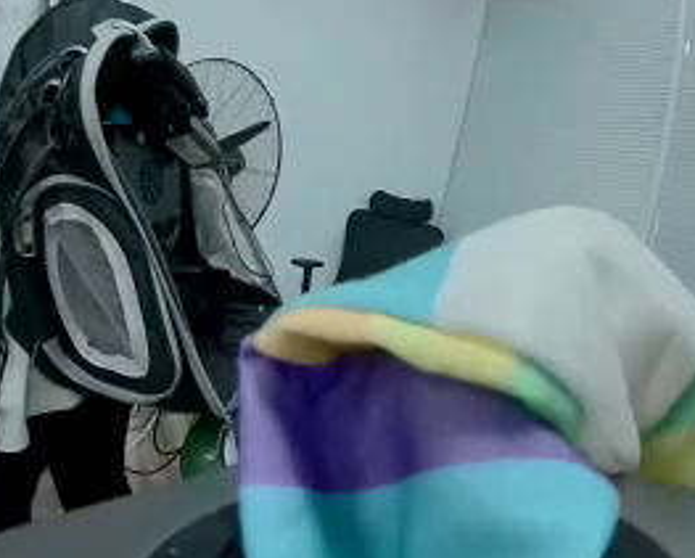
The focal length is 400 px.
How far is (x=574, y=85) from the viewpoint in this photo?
4.523 feet

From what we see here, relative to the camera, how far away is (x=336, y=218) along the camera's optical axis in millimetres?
2083

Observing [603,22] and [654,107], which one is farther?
[603,22]

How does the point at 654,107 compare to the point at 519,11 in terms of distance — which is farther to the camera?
the point at 519,11

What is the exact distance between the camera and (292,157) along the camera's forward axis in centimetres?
189.0

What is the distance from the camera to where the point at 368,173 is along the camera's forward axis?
208.4 centimetres

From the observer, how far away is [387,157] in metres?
2.10

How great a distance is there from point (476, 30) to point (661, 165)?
132.9 centimetres

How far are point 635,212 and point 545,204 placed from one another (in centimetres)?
39.2

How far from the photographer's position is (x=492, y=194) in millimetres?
1765

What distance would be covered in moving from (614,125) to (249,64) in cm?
157.7

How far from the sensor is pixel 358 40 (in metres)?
1.84

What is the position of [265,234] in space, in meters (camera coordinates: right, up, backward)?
(-0.405, 0.218, -1.948)

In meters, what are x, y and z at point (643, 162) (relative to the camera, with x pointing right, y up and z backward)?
(1.027, 0.395, -1.134)

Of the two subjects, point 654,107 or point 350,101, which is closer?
point 654,107

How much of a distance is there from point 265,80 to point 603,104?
4.841 ft

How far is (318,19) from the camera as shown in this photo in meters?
1.73
